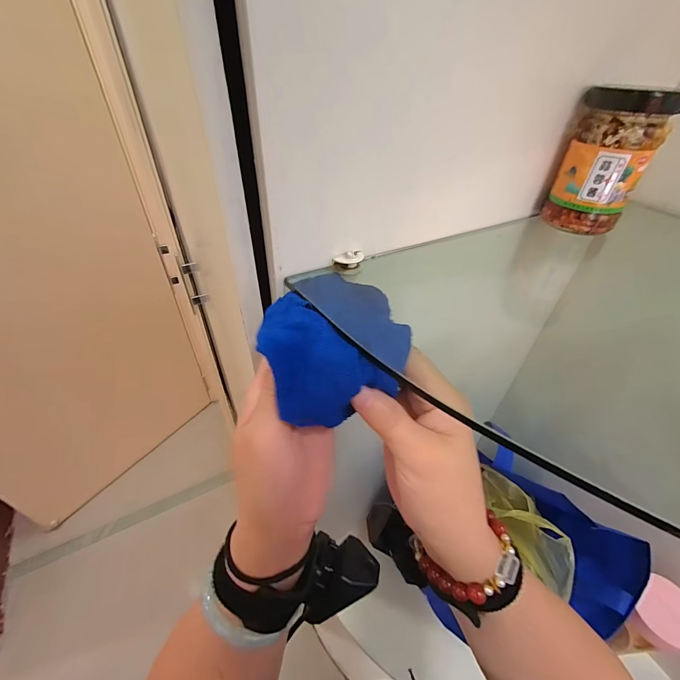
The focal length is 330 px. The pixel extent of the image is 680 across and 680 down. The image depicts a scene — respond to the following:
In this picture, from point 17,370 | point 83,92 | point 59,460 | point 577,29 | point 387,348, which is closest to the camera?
point 387,348

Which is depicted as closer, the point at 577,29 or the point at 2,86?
the point at 577,29

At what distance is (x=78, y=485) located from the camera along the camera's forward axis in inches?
58.15

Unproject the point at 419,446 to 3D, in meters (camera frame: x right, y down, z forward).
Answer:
(0.044, 0.059, 0.182)

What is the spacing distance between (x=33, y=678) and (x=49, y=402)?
912 mm

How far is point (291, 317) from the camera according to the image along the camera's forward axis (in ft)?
0.66

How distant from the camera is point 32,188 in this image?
1351 millimetres

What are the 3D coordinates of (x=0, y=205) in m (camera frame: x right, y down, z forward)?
(-1.265, -0.502, 1.226)

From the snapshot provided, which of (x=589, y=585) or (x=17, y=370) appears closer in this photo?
(x=589, y=585)

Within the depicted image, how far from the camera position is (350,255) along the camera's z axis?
9.69 inches

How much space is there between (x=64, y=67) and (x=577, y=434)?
2.41 m

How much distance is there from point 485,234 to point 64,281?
5.735 ft

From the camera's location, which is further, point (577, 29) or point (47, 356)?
point (47, 356)

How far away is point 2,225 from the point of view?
1.22 m

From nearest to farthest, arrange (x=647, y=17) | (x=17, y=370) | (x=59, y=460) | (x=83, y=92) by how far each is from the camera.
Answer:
(x=647, y=17), (x=17, y=370), (x=59, y=460), (x=83, y=92)

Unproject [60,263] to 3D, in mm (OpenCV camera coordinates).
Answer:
(-1225, -335, 1445)

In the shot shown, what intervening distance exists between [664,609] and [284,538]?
59.2cm

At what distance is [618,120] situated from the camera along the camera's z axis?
0.25m

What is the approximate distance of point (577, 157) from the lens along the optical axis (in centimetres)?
28.1

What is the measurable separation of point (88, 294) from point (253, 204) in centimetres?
176.5

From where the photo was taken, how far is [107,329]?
1662 millimetres

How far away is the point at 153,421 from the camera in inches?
72.38

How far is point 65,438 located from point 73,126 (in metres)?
1.43
